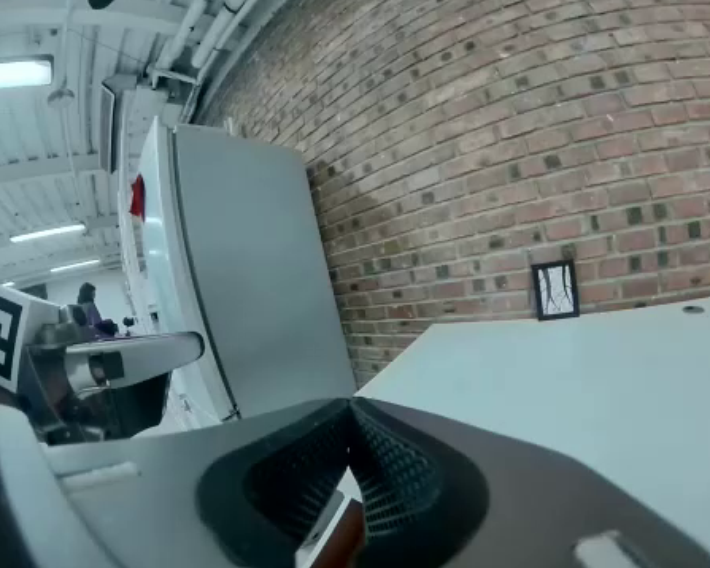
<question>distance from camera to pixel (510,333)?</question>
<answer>544 millimetres</answer>
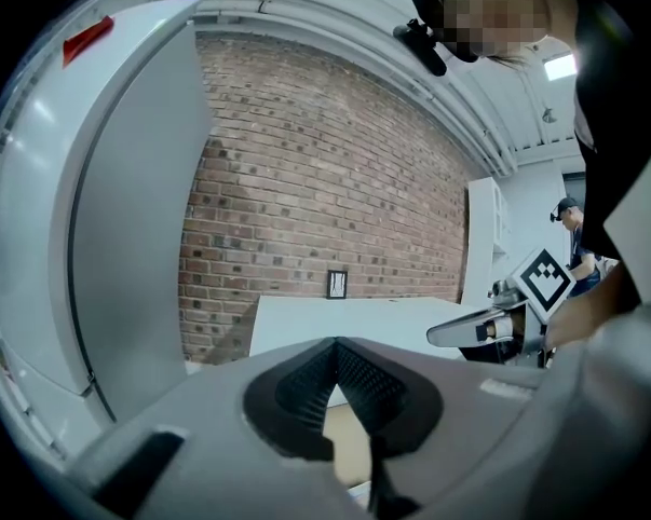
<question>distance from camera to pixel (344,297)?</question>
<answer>867 millimetres</answer>
